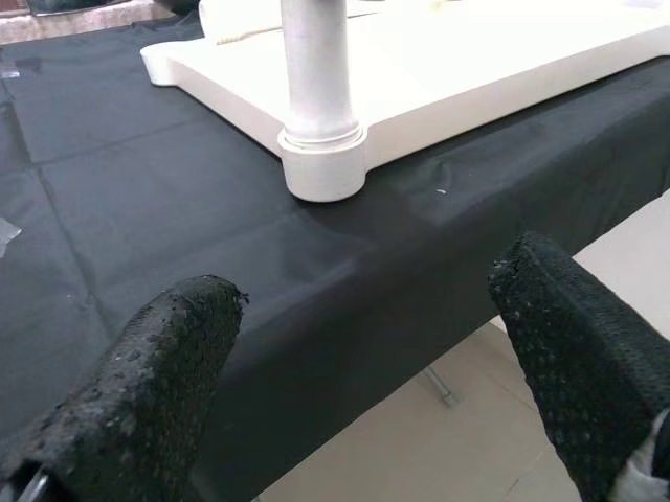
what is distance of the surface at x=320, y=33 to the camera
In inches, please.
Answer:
Roughly 8.3 in from the viewpoint.
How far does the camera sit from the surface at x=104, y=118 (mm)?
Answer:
It's roughly 398 mm from the lens.
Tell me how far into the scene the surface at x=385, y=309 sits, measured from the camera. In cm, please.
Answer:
Roughly 22.3 cm from the viewpoint.
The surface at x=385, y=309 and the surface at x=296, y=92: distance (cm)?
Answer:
Looks like 12.8 cm.
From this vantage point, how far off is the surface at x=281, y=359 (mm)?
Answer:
About 193 mm from the camera.
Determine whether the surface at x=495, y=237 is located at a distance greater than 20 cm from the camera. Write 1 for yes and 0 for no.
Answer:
1
